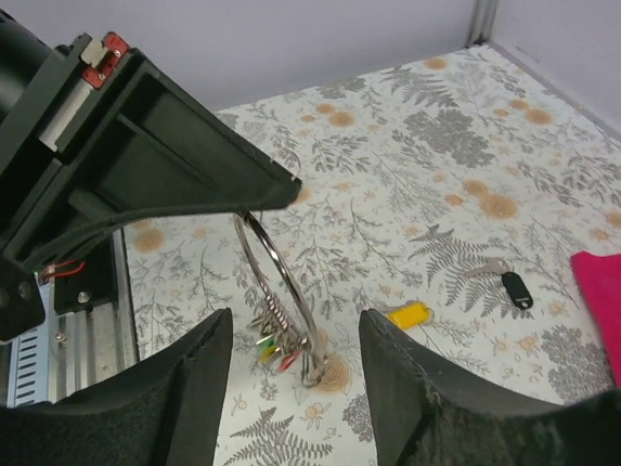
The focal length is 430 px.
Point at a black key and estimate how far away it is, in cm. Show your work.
Position in the image: (513, 282)
Endpoints: (507, 272), (527, 309)
Size in the image = sqrt((527 - 507)**2 + (309 - 272)**2) = 42 px
Real size ~ 4.6 cm
Distance = focal length * real size / size in the image = 430 * 4.6 / 42 = 47.1 cm
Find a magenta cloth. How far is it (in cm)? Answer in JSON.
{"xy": [609, 281], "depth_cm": 44.2}
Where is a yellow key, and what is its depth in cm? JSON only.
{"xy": [416, 313], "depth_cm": 44.9}
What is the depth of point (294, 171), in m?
0.61
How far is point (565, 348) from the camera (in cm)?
42.0
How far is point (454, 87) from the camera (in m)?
0.71
